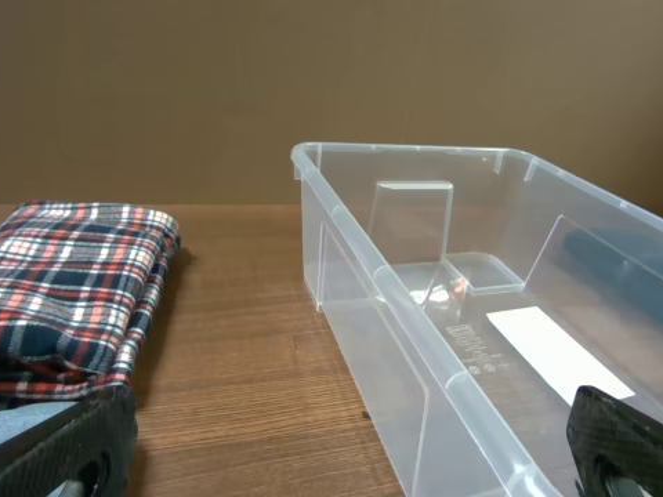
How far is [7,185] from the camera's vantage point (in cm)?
54.0

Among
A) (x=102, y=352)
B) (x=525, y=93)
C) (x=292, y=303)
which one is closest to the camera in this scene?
(x=102, y=352)

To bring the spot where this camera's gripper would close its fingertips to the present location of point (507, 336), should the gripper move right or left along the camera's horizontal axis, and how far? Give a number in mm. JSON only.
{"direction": "right", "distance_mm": 161}

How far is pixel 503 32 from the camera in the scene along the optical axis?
572 millimetres

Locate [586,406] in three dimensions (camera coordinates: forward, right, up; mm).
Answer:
(86, 51, -32)

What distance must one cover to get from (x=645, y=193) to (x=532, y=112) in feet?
1.06

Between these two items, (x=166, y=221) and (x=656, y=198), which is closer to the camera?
(x=166, y=221)

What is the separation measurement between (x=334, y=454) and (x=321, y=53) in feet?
1.46

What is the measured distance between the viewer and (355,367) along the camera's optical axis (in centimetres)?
33.6

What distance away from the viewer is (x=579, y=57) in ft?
2.01

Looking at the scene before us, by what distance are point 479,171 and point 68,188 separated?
1.594 feet

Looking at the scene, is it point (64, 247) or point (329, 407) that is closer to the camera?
point (329, 407)

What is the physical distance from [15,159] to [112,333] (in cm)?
33.8

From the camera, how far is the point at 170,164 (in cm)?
56.8

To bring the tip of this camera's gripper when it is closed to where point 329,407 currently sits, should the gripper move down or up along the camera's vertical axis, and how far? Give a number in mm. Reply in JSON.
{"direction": "down", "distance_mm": 80}

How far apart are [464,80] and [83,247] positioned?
49.4cm

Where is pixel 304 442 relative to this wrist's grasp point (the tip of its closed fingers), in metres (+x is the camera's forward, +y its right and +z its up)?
(0.199, -0.022, -0.093)

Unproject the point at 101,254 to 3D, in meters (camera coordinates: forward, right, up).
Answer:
(0.371, -0.185, -0.005)

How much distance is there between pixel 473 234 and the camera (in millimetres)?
525

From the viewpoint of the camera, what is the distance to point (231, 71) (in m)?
0.53

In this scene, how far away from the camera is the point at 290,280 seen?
1.512 feet

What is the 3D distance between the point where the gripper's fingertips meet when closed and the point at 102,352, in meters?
0.26

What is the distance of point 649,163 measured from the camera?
74.4 centimetres

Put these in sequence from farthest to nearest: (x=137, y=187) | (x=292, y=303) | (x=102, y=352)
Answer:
(x=137, y=187) > (x=292, y=303) > (x=102, y=352)

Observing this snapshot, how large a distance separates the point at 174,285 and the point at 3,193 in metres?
0.28

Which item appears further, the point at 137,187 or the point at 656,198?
the point at 656,198

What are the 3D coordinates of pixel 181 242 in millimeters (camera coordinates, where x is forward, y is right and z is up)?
(508, -166, 7)
